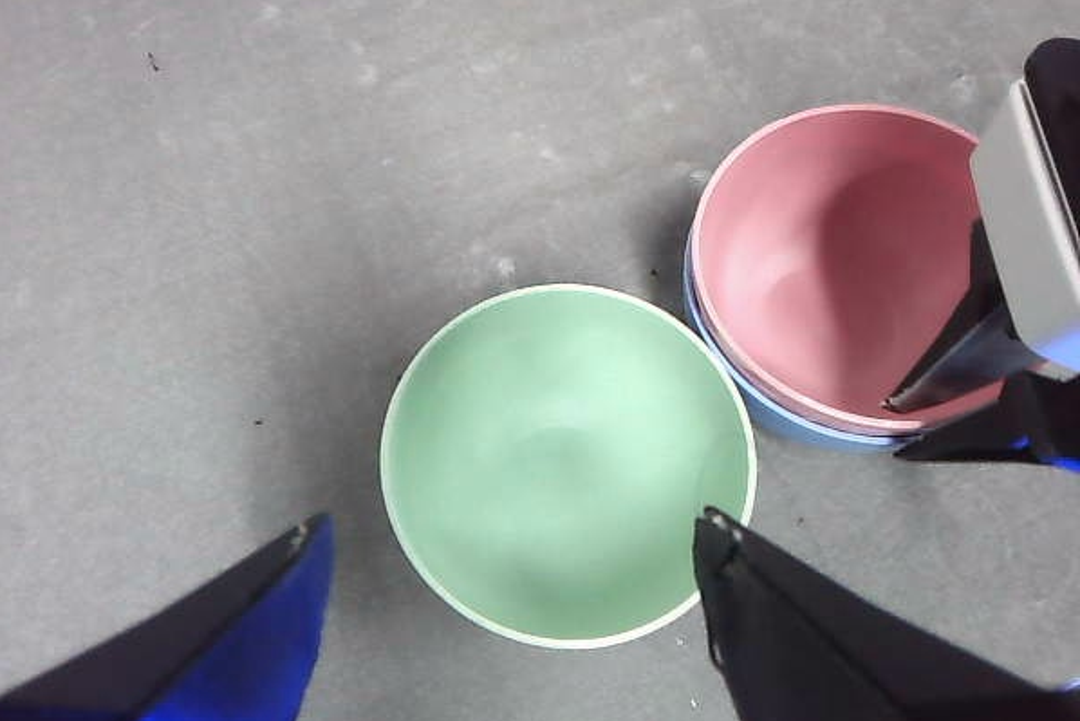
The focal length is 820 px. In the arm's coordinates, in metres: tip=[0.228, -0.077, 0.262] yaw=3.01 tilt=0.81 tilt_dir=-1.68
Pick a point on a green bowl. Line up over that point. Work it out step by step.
Green bowl: pixel (569, 461)
Where the gripper would land: (537, 688)
Offset right in the image ≈ 0.018 m
Offset up in the image ≈ 0.101 m
Image right, in the arm's axes = (cos(yaw), sin(yaw)) = (cos(3.01), sin(3.01)) = (-0.991, 0.131)
Image up, in the arm's axes = (-sin(yaw), cos(yaw)) = (-0.131, -0.991)
Move = offset right × image right + offset up × image up = 0.018 × (-0.991, 0.131) + 0.101 × (-0.131, -0.991) = (-0.031, -0.098) m
New position = tip + move = (0.228, -0.077) + (-0.031, -0.098) = (0.197, -0.175) m
Distance to move = √((-0.031)² + (-0.098)²) = 0.103 m
Lined up before moving (within 0.02 m)? 0.103 ≥ 0.02, so no
